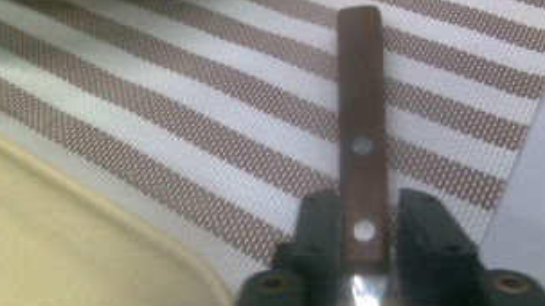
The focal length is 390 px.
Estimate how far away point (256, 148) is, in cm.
12.9
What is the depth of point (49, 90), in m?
0.15
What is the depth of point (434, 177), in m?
0.12
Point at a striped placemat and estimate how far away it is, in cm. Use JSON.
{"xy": [157, 83], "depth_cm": 14.5}
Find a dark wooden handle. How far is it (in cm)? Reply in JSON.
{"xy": [360, 35], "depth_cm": 11.3}
